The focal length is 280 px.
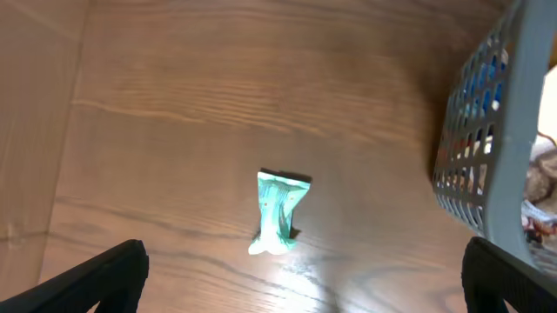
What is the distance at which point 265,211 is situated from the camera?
44.1 centimetres

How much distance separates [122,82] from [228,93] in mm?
227

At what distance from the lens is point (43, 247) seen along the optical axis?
1.798 feet

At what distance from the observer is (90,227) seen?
0.54 meters

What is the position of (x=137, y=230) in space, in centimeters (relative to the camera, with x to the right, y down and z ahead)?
(-26.5, 13.7, 52.1)

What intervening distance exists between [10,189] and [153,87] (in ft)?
0.97

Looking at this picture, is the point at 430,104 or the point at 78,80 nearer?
the point at 430,104

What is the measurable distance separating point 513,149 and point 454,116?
0.682 feet

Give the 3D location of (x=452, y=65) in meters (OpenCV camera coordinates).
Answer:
(0.268, -0.142, 0.436)

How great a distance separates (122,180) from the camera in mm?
536

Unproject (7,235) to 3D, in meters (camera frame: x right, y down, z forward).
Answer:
(-0.472, 0.135, 0.484)

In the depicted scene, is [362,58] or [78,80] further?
[78,80]

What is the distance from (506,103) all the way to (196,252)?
1.563 ft

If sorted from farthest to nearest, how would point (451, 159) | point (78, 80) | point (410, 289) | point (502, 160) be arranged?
point (78, 80), point (410, 289), point (451, 159), point (502, 160)

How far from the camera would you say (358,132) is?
0.46 metres

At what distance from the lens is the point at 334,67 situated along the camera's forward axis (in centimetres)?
47.3

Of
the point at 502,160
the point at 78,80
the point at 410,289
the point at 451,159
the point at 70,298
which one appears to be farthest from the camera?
the point at 78,80

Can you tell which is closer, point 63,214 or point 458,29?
point 458,29

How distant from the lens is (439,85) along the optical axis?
0.44 metres

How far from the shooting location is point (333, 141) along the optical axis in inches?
18.24

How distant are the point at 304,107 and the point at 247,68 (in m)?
0.13

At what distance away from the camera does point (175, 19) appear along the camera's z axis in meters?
0.54

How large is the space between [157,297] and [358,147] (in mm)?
441
